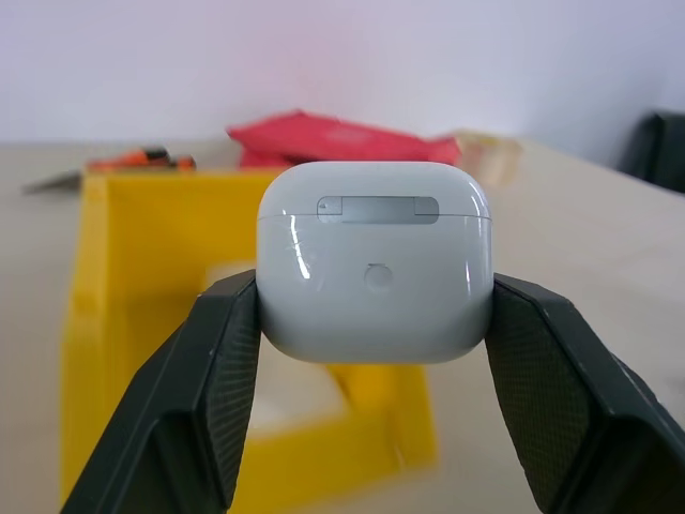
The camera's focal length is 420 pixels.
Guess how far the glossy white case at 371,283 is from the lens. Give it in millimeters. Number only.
88
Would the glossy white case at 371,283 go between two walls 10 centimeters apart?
yes
